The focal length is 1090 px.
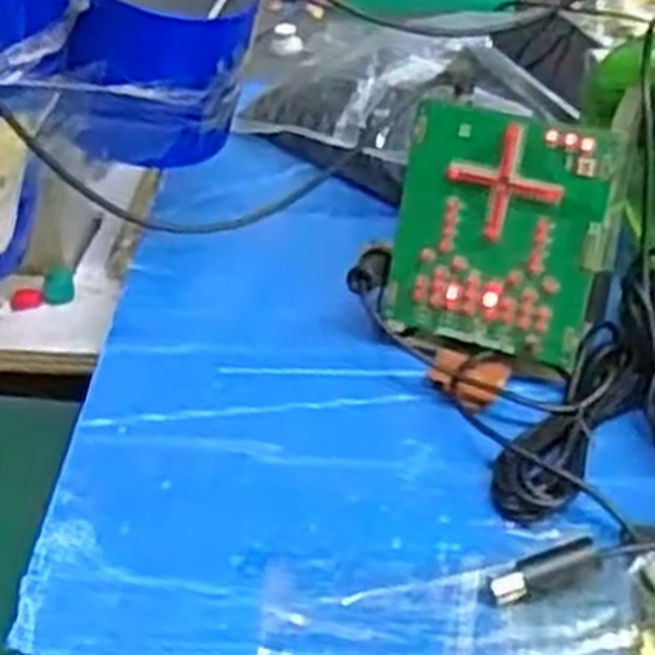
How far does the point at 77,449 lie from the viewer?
1.553ft

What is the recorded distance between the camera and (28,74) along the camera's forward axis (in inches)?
18.12

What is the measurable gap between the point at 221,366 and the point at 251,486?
79mm

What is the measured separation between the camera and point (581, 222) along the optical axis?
0.458 meters

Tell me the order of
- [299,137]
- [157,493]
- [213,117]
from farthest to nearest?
1. [299,137]
2. [213,117]
3. [157,493]

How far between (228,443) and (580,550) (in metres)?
0.154

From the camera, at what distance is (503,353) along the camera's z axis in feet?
1.594

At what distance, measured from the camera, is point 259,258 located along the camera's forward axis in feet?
1.856

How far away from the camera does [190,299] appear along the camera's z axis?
539 mm

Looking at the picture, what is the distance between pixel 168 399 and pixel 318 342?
7.9 cm

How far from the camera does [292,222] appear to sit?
23.30 inches

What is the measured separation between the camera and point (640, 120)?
0.468 metres

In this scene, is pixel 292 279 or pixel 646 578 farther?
pixel 292 279

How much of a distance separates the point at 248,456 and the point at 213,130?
0.173m

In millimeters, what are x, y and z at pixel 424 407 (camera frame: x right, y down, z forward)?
(43, 35, 489)

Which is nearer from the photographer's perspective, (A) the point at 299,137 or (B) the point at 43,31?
(B) the point at 43,31

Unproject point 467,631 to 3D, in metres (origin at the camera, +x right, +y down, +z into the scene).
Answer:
(0.050, 0.108, 0.402)

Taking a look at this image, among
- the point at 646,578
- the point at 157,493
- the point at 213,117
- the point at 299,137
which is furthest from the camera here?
the point at 299,137

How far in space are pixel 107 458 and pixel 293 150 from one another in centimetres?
24.3

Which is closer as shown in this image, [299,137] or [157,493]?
[157,493]

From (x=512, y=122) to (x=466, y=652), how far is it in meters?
0.212

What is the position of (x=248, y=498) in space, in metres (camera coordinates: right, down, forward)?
(-0.032, 0.069, 0.448)

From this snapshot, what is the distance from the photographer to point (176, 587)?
421 mm
